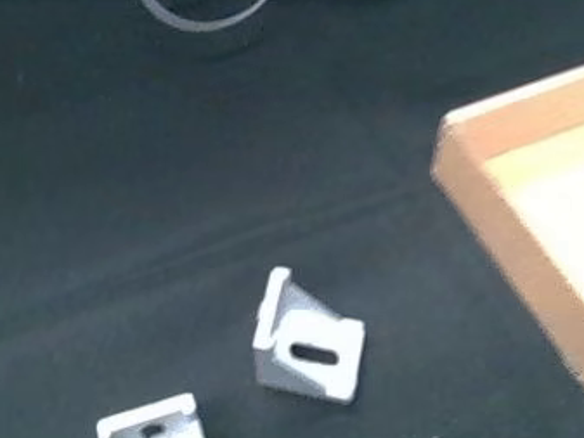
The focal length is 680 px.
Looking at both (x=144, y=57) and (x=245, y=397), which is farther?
(x=144, y=57)

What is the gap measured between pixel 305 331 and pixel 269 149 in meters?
0.110

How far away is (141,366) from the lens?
290 mm

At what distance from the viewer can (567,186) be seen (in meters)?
0.350

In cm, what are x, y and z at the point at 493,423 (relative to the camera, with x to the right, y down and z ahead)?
(8.0, 8.2, 28.1)

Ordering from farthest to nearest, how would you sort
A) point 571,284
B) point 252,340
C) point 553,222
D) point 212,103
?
point 212,103
point 553,222
point 252,340
point 571,284

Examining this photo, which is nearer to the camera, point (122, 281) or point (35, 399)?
point (35, 399)

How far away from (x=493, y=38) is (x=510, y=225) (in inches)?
6.08

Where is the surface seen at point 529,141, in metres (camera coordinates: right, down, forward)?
(0.118, -0.039, 0.362)

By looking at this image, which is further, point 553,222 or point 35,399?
point 553,222

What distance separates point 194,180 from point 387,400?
0.145m

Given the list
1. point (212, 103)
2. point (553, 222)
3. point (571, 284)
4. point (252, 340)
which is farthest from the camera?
point (212, 103)

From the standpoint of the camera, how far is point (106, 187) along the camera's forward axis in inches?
13.60

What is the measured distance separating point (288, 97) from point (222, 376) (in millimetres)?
167

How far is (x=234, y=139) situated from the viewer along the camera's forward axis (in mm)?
366

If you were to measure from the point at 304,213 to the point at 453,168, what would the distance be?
73 millimetres

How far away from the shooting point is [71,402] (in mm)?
279

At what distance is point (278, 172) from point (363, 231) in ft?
0.178

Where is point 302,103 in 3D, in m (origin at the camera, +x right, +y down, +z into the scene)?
(0.005, -0.064, 0.382)

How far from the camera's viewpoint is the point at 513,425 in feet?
0.923

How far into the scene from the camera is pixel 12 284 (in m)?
0.311

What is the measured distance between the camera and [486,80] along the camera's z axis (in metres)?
0.394

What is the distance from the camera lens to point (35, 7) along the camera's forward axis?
1.404ft
